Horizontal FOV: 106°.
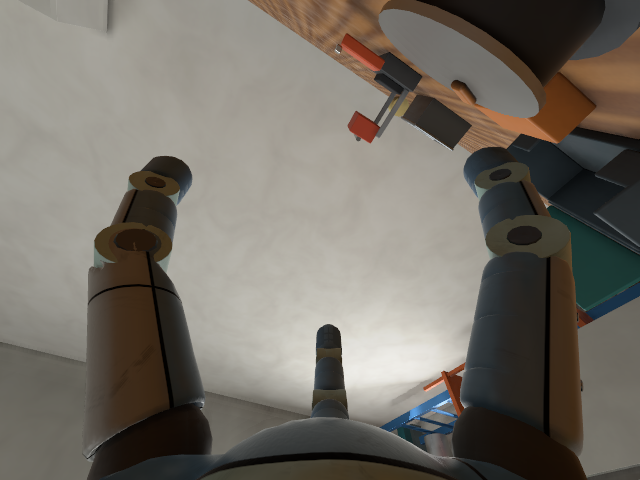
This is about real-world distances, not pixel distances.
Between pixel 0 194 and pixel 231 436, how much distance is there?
3.66m

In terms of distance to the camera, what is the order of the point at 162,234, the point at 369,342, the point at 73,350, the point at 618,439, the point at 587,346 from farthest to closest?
the point at 73,350 > the point at 369,342 > the point at 587,346 > the point at 618,439 > the point at 162,234

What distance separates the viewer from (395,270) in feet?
7.27

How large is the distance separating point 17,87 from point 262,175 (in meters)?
1.50

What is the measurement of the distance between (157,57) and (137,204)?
72.56 inches

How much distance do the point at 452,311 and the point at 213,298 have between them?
2482mm

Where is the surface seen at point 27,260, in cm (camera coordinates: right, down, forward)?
(-269.4, 18.9, 221.8)

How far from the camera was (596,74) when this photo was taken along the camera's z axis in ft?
0.47

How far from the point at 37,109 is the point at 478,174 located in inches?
96.62

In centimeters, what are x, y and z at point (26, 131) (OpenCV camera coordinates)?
(-193.6, -71.6, 158.8)

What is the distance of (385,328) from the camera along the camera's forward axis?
2.70 metres

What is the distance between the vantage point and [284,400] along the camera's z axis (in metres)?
3.75

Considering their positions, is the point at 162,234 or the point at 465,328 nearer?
the point at 162,234

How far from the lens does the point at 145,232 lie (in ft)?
0.23

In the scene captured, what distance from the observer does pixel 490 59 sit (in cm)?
7.9

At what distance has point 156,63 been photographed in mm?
1372

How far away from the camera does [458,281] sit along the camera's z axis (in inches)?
89.72

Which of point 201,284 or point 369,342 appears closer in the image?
point 201,284

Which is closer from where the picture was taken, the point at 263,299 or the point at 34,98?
the point at 34,98

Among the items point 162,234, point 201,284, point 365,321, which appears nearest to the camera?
point 162,234

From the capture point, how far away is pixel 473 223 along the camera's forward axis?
6.312 ft

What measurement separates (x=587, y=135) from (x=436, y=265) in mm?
2148

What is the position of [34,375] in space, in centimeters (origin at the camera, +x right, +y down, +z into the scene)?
(-343.5, 163.0, 289.7)
